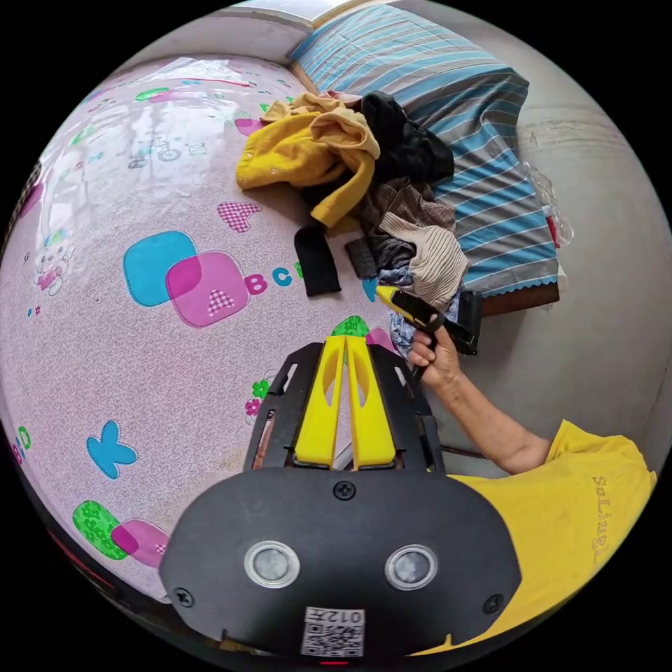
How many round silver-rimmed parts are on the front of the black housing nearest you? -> Two
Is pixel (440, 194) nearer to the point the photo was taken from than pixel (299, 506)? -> Nope.
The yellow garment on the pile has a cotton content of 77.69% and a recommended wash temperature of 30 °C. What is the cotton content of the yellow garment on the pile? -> 77.69%
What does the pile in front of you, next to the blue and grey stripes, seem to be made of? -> It seems to be made of fabric, mostly clothing.
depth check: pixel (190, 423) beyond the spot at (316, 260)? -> Nope.
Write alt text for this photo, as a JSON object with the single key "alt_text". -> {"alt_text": "Fisheye view over a gripper towards a pile of clothes on a patterned pink surface, beside striped blue and grey fabric, with a person in a yellow shirt reaching in from the right."}
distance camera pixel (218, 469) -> About 10.3 inches.
